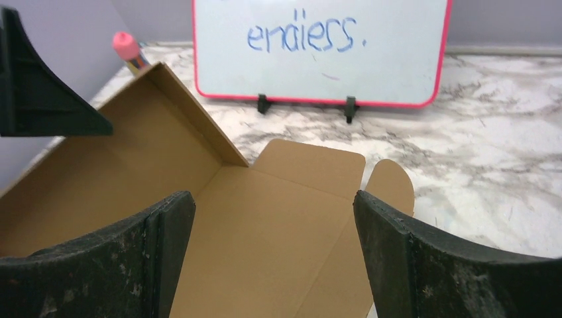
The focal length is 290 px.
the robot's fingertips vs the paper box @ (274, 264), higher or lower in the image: higher
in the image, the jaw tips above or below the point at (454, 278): above
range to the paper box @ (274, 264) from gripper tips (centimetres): 17.8
